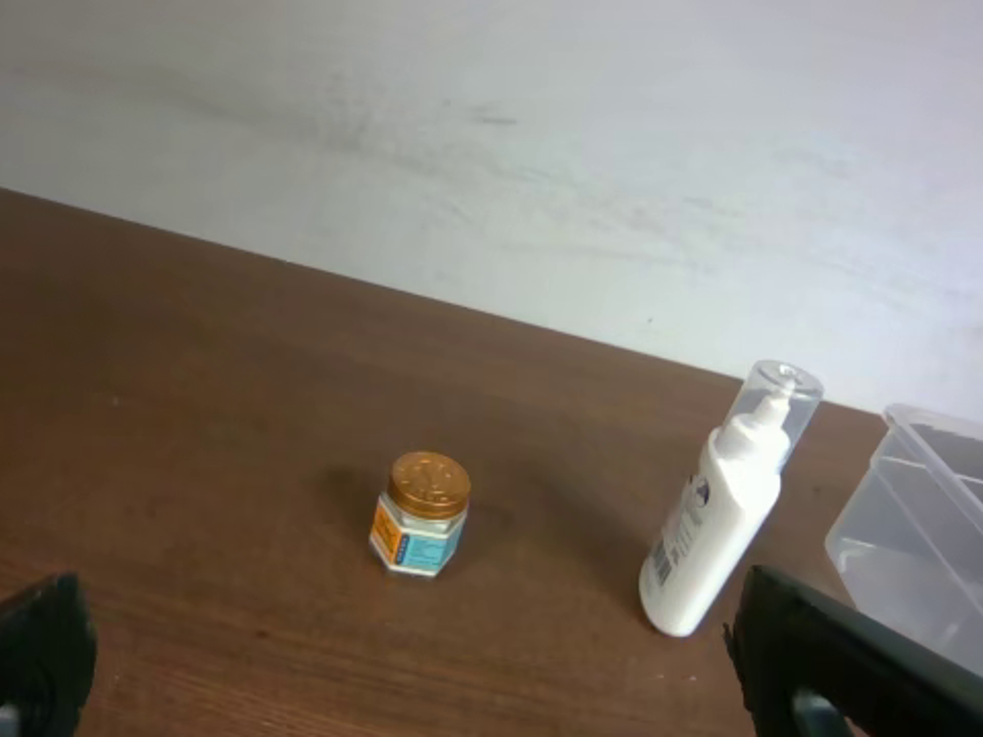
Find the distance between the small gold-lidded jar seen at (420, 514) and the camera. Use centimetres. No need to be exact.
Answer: roughly 30 cm
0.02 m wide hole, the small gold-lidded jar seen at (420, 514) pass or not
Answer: no
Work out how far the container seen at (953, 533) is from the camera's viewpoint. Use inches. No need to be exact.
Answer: roughly 12 in
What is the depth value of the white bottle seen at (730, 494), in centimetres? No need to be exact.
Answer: roughly 28 cm
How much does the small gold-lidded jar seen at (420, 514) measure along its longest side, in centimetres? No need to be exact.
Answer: roughly 6 cm
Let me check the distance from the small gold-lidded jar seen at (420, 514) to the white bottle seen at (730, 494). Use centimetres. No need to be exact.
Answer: roughly 13 cm
